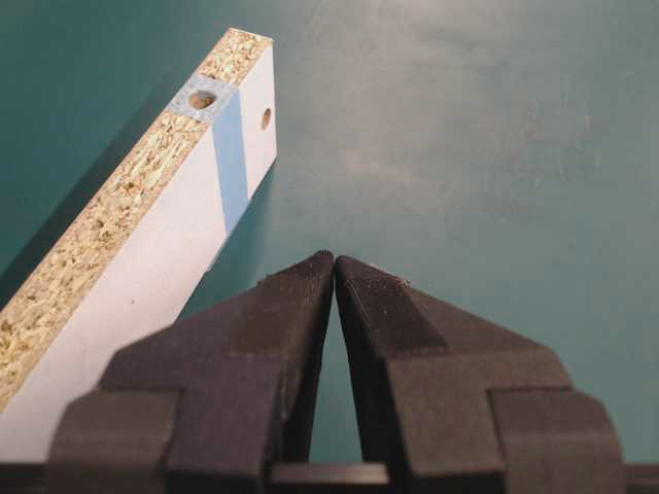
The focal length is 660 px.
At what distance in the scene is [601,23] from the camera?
0.304m

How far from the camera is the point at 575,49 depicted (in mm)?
291

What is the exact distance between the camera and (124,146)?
0.781 ft

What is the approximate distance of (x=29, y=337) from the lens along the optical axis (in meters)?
0.130

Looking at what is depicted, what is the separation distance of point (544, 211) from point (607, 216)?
23 mm

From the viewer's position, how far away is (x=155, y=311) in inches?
7.23

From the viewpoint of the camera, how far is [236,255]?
0.213 metres

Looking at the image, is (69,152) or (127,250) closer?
(127,250)

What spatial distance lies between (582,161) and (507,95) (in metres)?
0.043

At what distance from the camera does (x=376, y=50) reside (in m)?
0.281

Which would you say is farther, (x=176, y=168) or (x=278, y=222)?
(x=278, y=222)

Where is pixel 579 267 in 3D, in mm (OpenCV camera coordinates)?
(89, 8, 223)

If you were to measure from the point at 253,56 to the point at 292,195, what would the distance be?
0.194ft

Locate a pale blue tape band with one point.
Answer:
[231, 154]

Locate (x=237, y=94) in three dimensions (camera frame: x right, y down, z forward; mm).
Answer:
(-22, -40, 178)

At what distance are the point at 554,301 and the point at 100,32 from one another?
209 millimetres

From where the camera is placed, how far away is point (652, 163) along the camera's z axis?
24.9 centimetres

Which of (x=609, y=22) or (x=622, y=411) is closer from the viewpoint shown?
(x=622, y=411)
